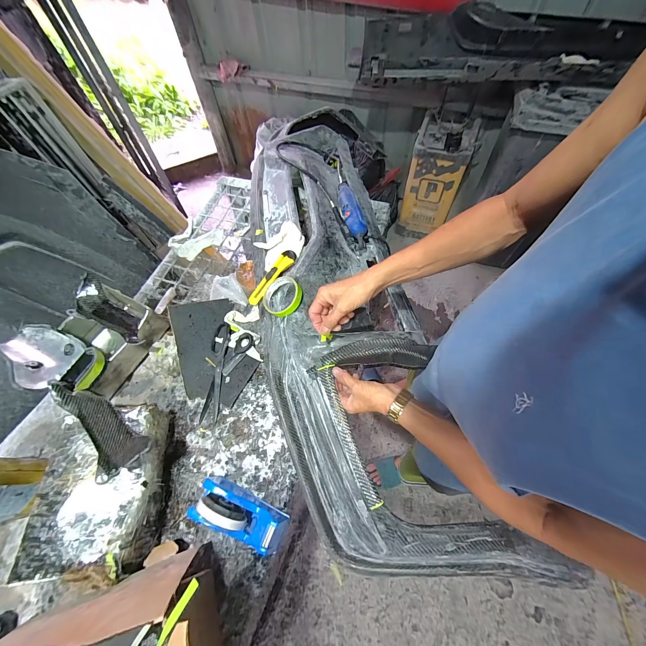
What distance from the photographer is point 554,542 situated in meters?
0.299

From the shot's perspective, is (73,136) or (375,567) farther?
(73,136)

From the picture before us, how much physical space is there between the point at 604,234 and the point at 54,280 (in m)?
1.561

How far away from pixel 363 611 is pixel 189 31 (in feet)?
10.435

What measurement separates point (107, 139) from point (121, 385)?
136.9 centimetres

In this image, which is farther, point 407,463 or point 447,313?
point 447,313

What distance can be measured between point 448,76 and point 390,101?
0.557 metres

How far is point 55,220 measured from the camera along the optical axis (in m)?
1.056

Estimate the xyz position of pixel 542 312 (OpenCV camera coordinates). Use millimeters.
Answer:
(193, -10, 244)

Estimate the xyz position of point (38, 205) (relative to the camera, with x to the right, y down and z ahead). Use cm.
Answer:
(-103.2, -42.5, 100.4)

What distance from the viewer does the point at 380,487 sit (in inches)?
46.16

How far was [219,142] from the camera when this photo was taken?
2269 mm

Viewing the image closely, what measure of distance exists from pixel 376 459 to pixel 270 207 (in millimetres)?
1086

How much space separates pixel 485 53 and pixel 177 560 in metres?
1.762

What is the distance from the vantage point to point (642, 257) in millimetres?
185

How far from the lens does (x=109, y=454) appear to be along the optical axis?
47.1 cm

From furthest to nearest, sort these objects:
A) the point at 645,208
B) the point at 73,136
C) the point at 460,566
the point at 73,136 → the point at 460,566 → the point at 645,208

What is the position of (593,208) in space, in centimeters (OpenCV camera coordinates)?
(23.0, -9.7, 23.6)

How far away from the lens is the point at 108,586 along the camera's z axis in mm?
393

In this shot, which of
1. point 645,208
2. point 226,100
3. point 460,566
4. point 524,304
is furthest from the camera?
point 226,100

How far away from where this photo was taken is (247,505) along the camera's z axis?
472 mm

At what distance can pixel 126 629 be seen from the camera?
296mm

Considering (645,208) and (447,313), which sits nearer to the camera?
(645,208)
